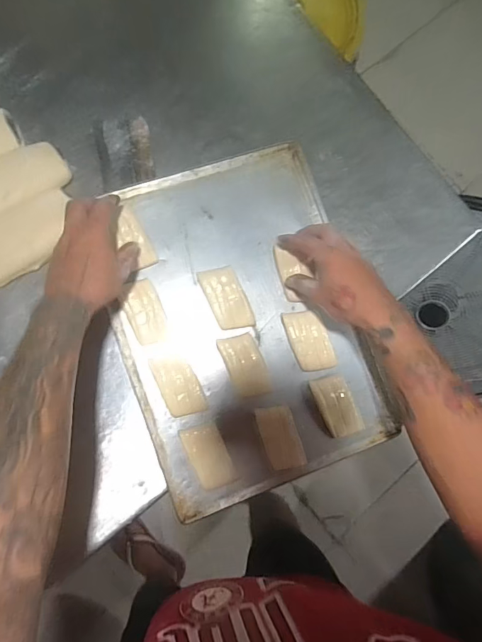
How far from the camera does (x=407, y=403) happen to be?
41.8cm

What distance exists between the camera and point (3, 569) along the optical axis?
26.8 centimetres

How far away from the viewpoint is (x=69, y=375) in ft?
1.225

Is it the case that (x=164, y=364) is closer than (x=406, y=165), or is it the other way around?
(x=164, y=364)

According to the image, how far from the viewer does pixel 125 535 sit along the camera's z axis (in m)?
1.222

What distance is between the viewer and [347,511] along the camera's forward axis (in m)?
1.318

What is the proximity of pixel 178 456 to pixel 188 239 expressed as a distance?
300 millimetres

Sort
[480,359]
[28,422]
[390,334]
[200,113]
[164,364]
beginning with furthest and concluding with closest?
[480,359], [200,113], [164,364], [390,334], [28,422]

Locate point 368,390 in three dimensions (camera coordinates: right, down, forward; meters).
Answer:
(0.183, 0.099, 0.577)

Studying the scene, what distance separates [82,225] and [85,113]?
253mm

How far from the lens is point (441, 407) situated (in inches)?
15.52

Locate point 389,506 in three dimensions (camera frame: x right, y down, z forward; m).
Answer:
(0.477, 0.596, 1.297)

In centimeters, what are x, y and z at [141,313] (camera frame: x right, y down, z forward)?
(-13.4, -1.0, 54.2)

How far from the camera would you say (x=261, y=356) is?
1.847ft

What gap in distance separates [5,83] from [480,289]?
108.0 centimetres

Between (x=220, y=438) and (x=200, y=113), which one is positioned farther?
(x=200, y=113)

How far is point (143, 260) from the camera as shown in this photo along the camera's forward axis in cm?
55.4

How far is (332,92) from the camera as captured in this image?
0.605 m

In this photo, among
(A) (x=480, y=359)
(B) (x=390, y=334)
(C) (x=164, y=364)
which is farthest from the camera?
(A) (x=480, y=359)

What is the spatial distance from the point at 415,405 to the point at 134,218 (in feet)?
1.380

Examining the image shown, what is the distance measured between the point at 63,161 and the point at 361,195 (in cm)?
44.2

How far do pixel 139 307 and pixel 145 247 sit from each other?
8.4 centimetres
